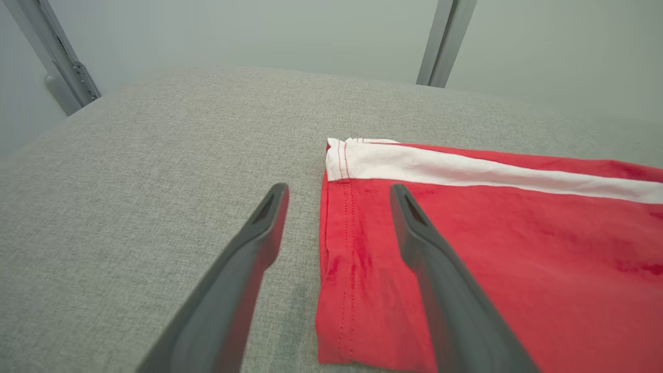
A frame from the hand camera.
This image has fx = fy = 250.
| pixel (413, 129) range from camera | 26 cm |
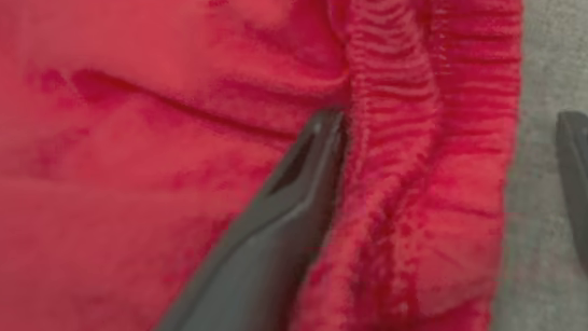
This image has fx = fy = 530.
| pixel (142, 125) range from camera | 12 cm |
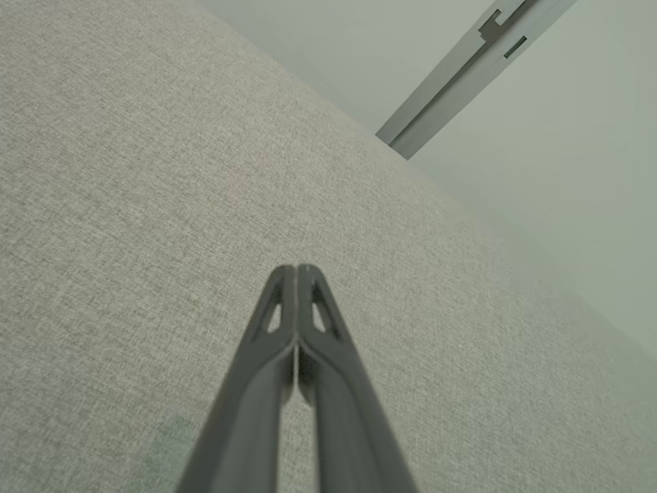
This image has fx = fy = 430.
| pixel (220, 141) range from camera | 25 cm |
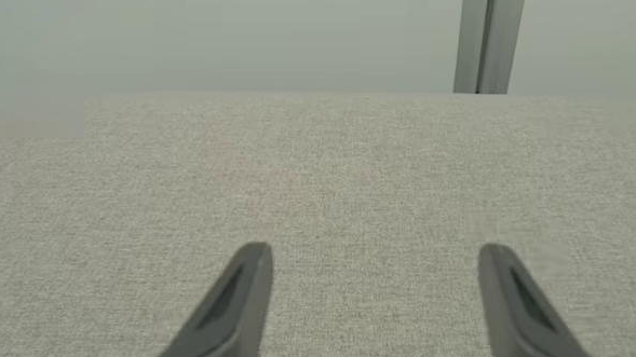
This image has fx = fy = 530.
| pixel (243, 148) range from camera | 35 cm |
